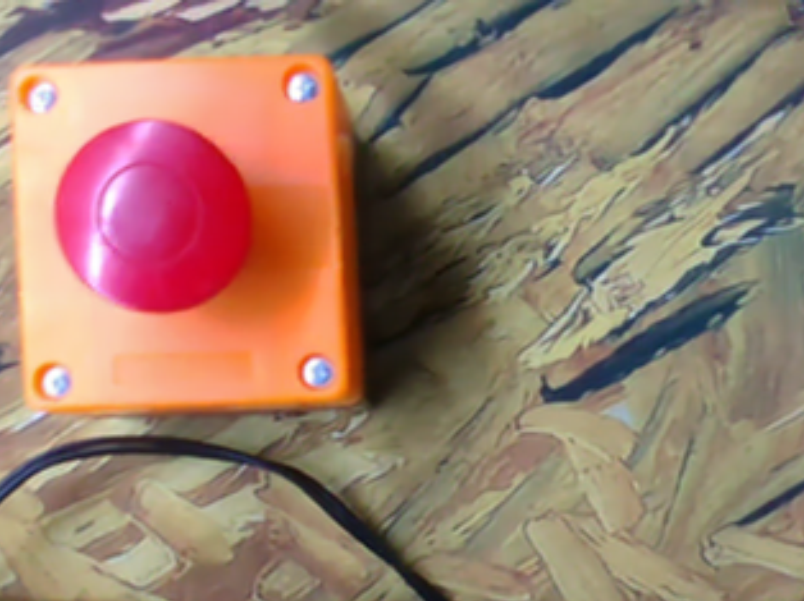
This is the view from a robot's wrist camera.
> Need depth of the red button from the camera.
23.4 centimeters.
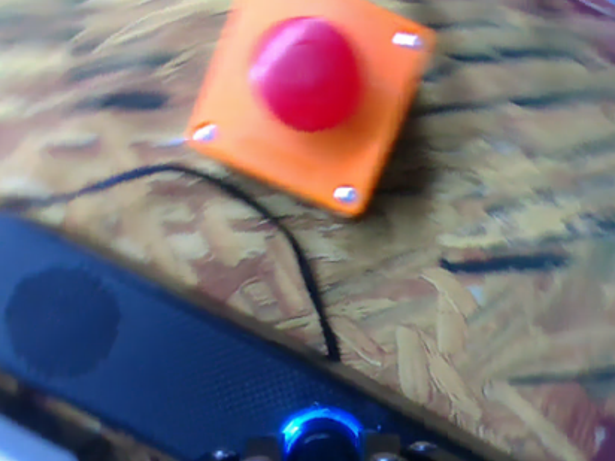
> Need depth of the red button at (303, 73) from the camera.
23.4 centimeters.
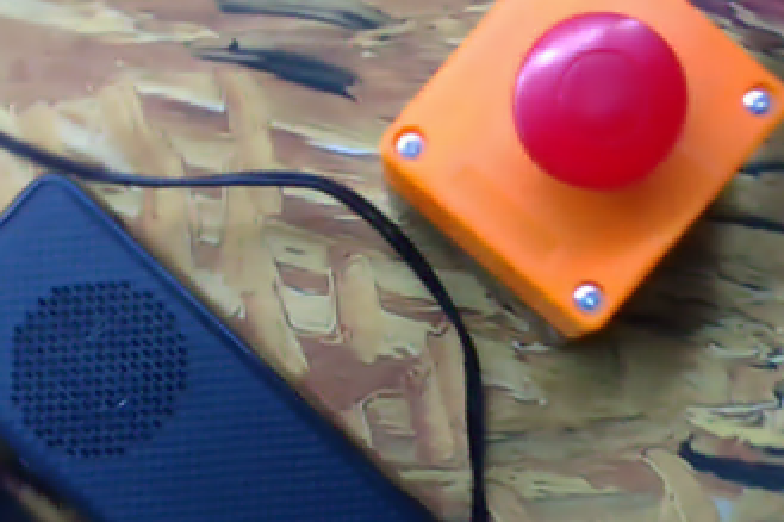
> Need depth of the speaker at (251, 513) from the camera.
27.0 centimeters.
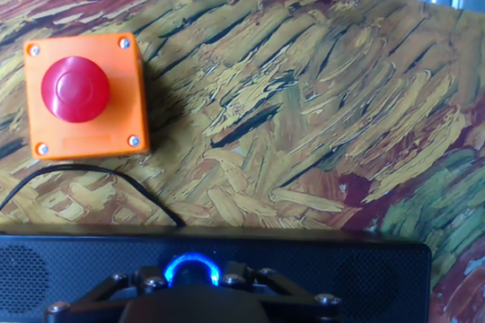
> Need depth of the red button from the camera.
23.8 centimeters.
